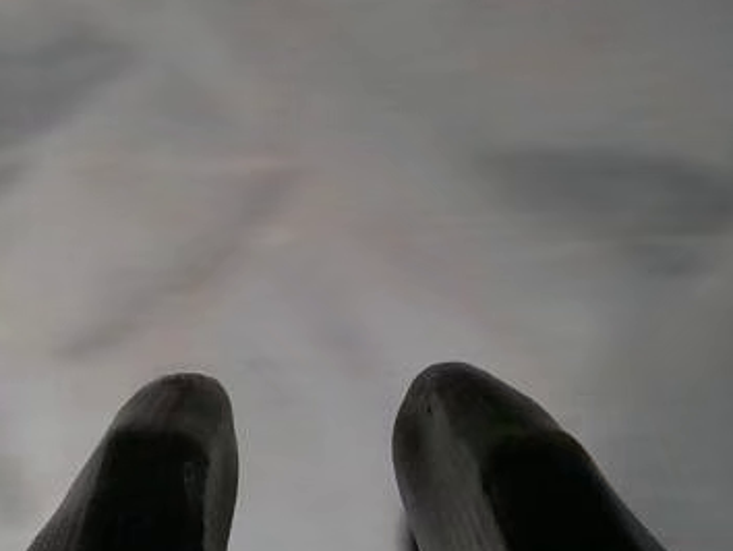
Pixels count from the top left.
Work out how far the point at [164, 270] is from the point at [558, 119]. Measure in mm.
That's roughly 402 mm.
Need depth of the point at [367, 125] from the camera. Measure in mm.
Approximately 810 mm.
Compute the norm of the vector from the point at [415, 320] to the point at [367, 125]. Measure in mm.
They're about 187 mm apart.
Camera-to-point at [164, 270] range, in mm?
Approximately 758 mm.
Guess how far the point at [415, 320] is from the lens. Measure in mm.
It's roughly 790 mm from the lens.
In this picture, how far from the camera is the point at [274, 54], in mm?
801 mm.
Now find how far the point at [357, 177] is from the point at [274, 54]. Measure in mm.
Roughly 138 mm in a straight line.
